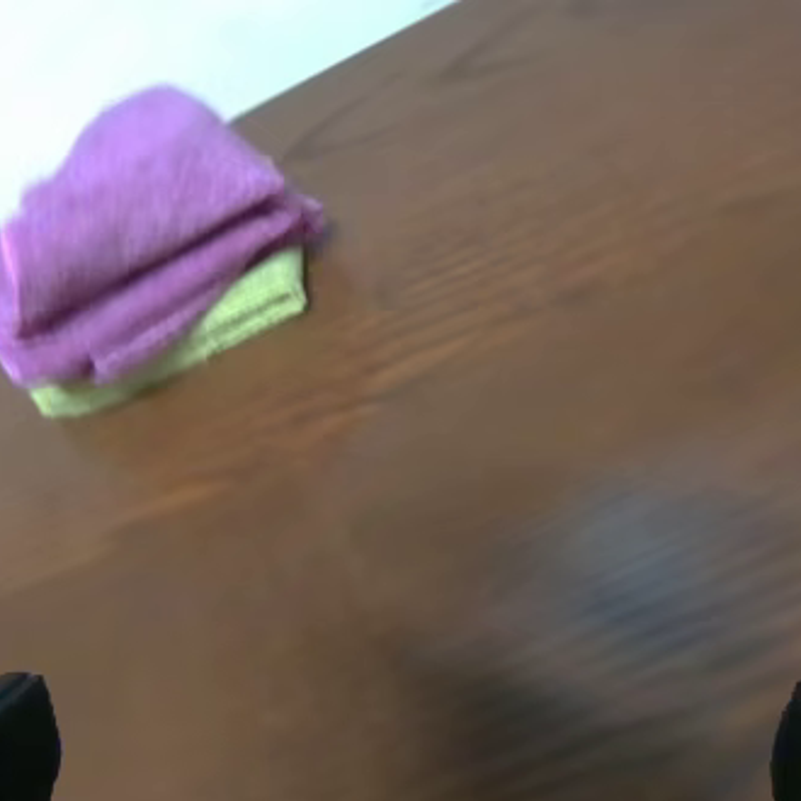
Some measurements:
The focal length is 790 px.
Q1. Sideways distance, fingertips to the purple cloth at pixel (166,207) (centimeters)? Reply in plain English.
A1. Taken left-right from the claw, the purple cloth is located 10.6 cm left.

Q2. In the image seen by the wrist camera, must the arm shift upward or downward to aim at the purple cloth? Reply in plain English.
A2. In image space, the end effector points at the purple cloth after moving up.

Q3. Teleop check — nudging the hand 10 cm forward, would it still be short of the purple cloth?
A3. Yes.

